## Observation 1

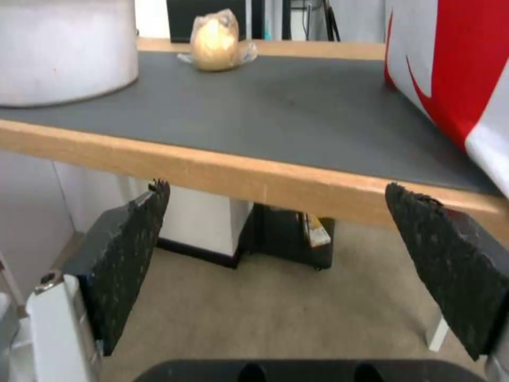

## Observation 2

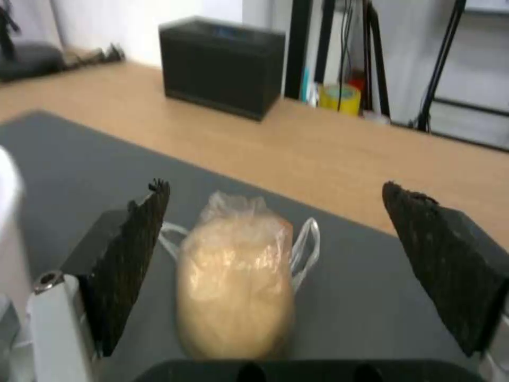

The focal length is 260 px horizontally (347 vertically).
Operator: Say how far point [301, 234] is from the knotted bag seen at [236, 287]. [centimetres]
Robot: Roughly 11.9 cm in a straight line.
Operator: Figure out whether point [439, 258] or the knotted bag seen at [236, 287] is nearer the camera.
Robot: It's point [439, 258].
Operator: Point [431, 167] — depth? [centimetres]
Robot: Looks like 38.0 cm.
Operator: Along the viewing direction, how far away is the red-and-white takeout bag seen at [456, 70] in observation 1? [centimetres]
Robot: Estimated at 17.6 cm.
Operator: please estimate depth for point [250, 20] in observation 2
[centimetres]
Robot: The camera is 56.3 cm from point [250, 20] in observation 2.
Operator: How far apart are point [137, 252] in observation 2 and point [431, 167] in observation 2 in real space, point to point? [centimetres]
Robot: Looks like 42.2 cm.
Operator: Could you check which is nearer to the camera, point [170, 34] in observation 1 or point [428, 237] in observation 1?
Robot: Point [428, 237] in observation 1 is in front.
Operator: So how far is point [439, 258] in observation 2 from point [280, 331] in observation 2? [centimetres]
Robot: It comes to 10.6 cm.
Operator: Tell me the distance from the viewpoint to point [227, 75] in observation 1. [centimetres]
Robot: Roughly 45.0 cm from the viewpoint.
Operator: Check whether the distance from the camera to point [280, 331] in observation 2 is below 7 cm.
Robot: no
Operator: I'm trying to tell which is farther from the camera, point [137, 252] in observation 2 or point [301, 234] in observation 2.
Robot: Point [301, 234] in observation 2 is deeper.
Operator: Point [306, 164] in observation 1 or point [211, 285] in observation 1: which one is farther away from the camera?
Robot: Point [211, 285] in observation 1 sits farther back.
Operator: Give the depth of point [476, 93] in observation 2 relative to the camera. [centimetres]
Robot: It's about 218.0 cm away.
